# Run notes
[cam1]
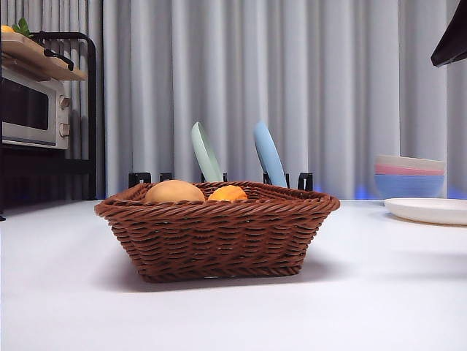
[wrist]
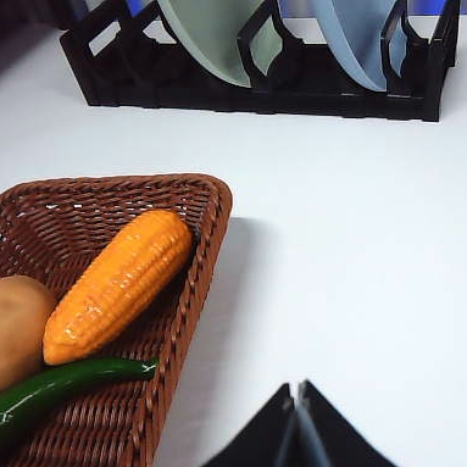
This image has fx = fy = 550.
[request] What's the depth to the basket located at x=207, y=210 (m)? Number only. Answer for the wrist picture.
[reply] 0.374
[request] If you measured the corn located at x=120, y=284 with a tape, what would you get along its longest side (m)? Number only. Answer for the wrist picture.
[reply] 0.128
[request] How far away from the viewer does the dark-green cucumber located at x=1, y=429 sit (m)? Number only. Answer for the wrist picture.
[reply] 0.304
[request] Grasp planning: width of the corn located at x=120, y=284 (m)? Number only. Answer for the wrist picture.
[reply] 0.043
